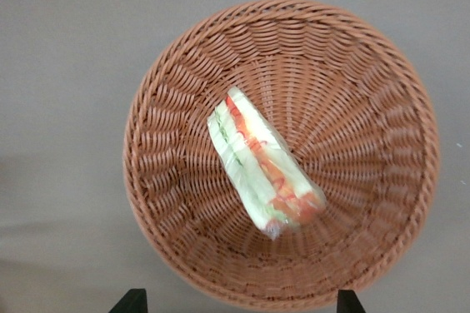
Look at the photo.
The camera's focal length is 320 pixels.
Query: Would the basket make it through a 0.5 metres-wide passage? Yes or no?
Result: Yes
